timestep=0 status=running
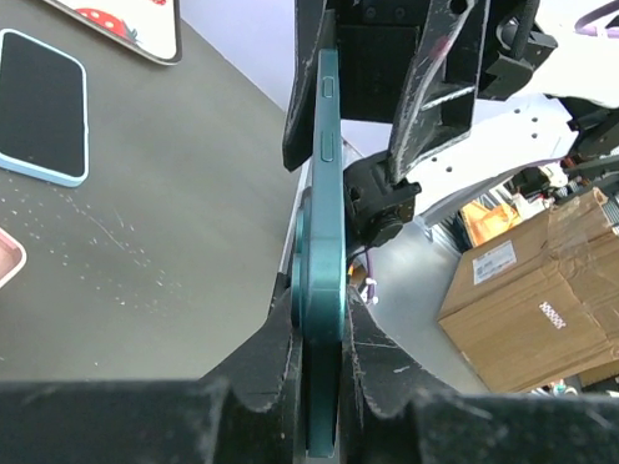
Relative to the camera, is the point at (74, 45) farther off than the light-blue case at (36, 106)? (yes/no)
yes
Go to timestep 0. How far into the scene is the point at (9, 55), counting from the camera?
around 41.9 cm
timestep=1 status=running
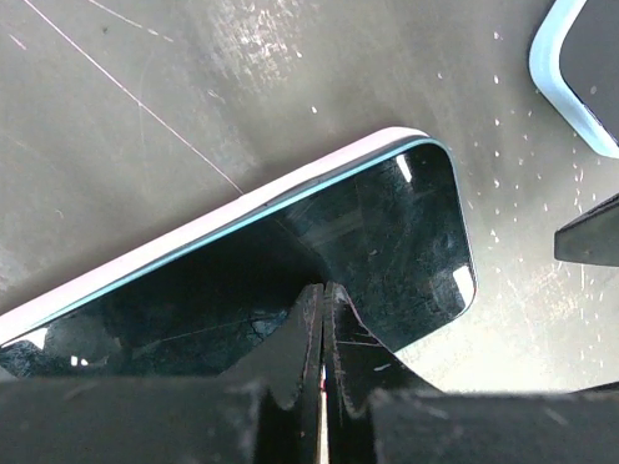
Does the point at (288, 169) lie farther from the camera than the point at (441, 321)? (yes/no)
no
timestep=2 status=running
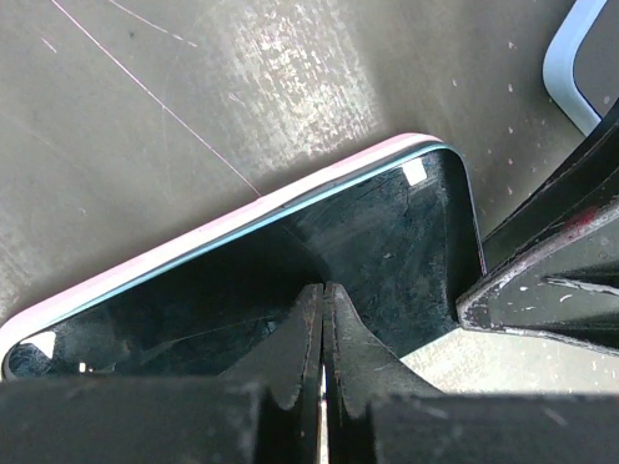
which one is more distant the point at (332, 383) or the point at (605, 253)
the point at (605, 253)
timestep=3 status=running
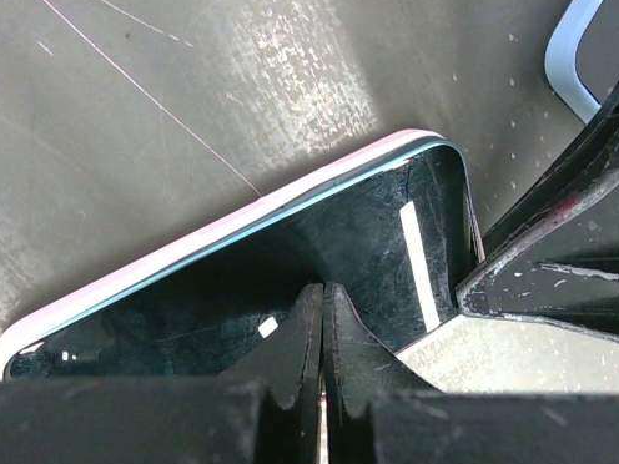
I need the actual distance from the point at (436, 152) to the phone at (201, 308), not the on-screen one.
around 8.5 cm
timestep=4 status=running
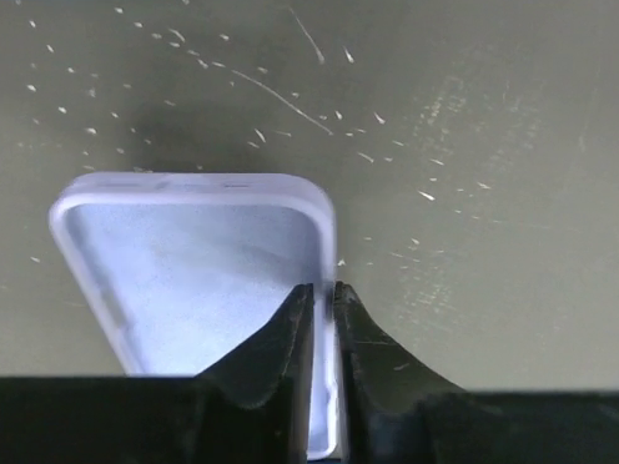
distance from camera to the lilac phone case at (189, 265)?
around 16.3 cm
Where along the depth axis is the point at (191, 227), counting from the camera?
around 15.2 cm
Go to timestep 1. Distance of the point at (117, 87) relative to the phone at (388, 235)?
around 8.9 cm
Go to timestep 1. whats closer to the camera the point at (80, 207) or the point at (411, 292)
the point at (80, 207)
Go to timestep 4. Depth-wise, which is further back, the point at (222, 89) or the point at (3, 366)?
the point at (3, 366)
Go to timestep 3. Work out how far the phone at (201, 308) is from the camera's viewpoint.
around 14.3 cm
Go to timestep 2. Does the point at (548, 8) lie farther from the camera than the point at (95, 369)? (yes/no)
yes
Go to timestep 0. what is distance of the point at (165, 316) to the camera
around 40.7 cm
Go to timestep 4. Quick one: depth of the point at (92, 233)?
around 15.6 cm
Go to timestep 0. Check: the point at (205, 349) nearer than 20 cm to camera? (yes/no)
no
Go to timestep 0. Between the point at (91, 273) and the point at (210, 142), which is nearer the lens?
the point at (91, 273)
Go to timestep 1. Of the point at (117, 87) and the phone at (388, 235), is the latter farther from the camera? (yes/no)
yes
